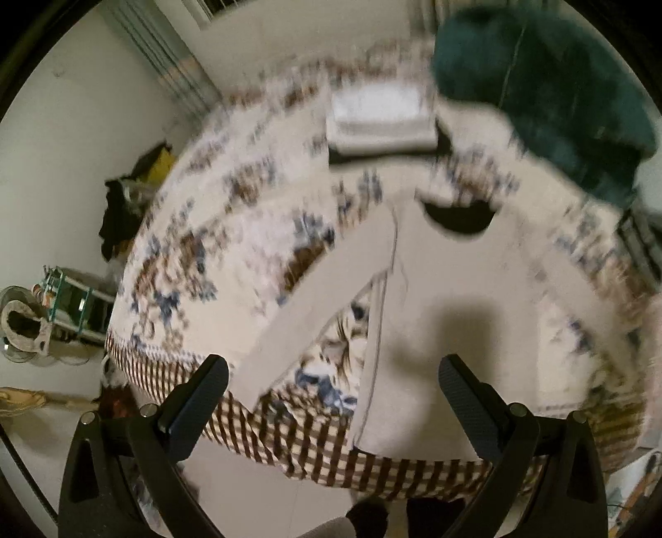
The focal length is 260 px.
Point to a patterned bedspread. Answer in JSON.
Answer: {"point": [214, 265]}
How far does the camera sit from the folded white garment, in centimeters? No need to be exact. Answer in JSON.
Answer: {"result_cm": 44}
distance camera point (295, 279)
(in centimeters) No need to be exact. Answer in JSON.
Answer: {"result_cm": 48}
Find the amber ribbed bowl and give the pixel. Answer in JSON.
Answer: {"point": null}
